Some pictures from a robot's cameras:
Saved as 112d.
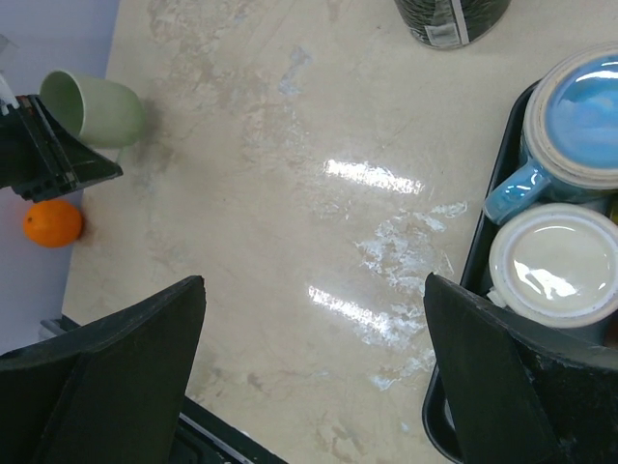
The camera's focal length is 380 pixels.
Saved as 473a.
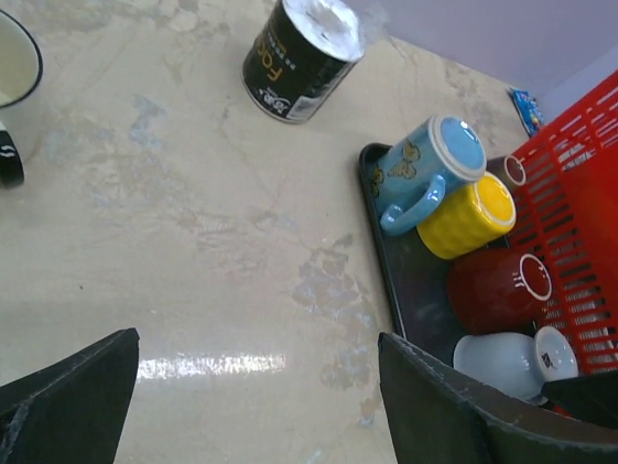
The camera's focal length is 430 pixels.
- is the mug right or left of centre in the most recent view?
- right
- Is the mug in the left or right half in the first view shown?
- left
